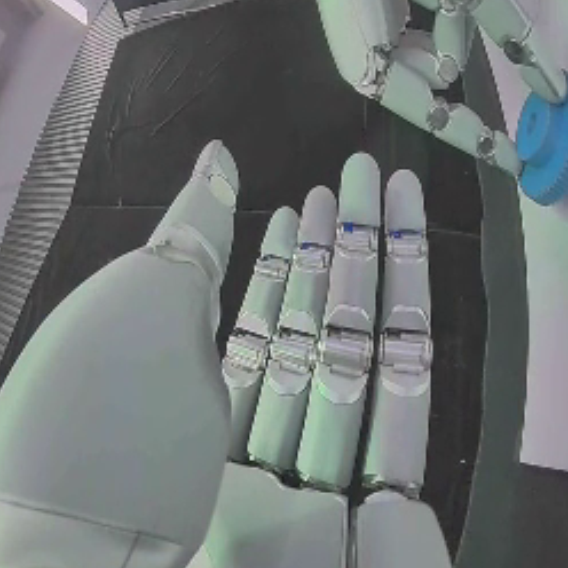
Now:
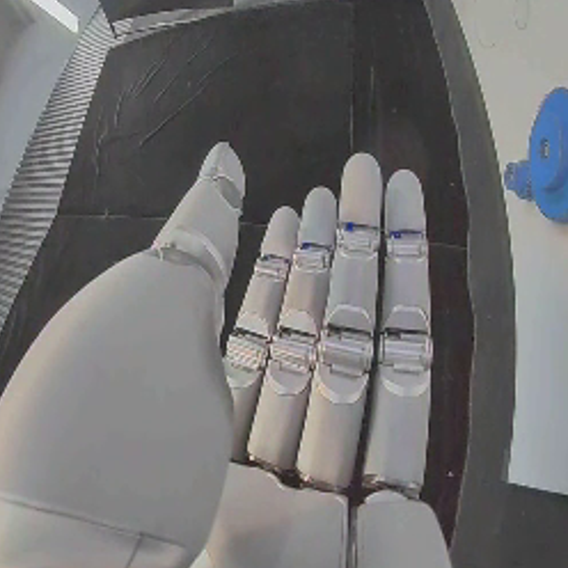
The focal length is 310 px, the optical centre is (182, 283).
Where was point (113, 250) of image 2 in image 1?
[127, 240]
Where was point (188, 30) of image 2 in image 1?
[199, 19]
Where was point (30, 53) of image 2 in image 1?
[40, 46]
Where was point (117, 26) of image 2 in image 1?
[127, 16]
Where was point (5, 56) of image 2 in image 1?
[15, 49]
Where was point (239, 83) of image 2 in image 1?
[251, 72]
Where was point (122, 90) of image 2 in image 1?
[133, 80]
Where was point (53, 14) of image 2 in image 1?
[62, 6]
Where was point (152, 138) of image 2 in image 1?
[164, 128]
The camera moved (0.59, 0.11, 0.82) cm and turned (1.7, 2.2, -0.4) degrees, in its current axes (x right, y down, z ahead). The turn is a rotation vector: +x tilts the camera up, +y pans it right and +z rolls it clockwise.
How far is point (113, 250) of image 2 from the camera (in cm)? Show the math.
In image 1: (127, 240)
Lens distortion: too large to triangulate
Depth ≈ 97.7 cm
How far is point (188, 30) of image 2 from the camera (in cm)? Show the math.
In image 1: (199, 19)
Lens distortion: too large to triangulate
Depth ≈ 116.2 cm
